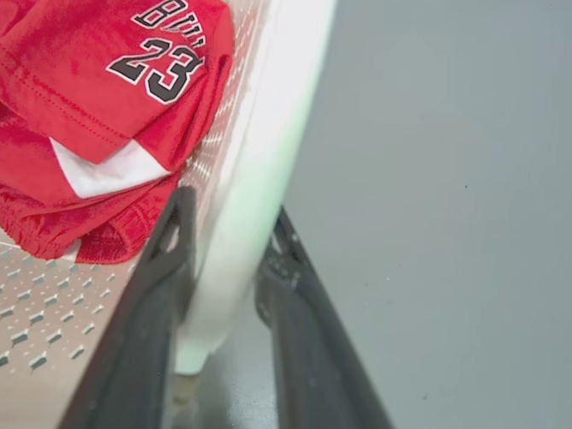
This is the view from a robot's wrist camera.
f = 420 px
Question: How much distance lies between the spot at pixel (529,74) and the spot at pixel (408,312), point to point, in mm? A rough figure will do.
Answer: Approx. 269 millimetres

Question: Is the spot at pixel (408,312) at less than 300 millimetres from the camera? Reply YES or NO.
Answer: NO

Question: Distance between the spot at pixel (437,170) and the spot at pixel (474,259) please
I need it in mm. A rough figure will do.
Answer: Approx. 94 millimetres

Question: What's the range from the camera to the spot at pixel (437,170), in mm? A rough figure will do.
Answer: Approx. 440 millimetres

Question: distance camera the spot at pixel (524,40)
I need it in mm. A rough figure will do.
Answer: Approx. 450 millimetres

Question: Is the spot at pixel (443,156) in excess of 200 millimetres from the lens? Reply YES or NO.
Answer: YES

